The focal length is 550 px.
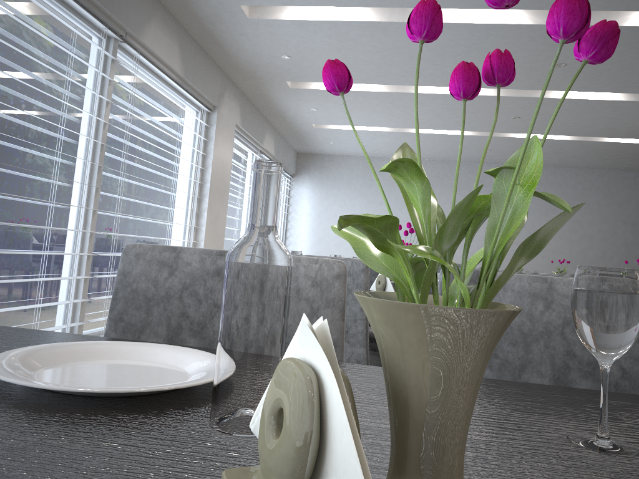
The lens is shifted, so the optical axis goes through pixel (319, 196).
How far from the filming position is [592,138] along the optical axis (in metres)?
7.11

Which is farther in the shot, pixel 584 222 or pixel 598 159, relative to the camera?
pixel 584 222

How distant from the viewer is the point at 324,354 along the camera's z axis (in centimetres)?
26

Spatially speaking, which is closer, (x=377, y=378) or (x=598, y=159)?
(x=377, y=378)

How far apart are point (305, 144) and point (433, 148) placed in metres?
2.01

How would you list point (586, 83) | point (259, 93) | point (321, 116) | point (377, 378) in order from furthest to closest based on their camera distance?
point (321, 116), point (259, 93), point (586, 83), point (377, 378)

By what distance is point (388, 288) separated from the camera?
2.00 m

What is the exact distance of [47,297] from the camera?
3193 mm

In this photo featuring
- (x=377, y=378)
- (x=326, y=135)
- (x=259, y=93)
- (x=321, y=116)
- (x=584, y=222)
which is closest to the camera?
(x=377, y=378)

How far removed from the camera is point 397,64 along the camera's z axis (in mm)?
4909

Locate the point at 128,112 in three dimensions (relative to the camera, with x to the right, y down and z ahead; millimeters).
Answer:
(-1381, -603, 3983)

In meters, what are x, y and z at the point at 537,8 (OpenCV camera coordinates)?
(1.44, -1.24, 3.65)

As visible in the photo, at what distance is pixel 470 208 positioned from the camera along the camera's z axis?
0.27 meters

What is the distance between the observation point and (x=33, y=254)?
2.85m

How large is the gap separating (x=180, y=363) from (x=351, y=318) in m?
0.94

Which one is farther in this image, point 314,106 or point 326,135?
point 326,135

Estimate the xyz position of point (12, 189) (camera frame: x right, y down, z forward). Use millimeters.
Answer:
(-1583, -35, 2843)

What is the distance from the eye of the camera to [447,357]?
0.85ft

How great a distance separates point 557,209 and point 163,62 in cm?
703

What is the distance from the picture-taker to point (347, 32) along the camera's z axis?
429 centimetres

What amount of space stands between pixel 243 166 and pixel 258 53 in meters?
2.27

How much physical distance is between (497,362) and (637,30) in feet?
12.8

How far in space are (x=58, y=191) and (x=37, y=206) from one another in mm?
199
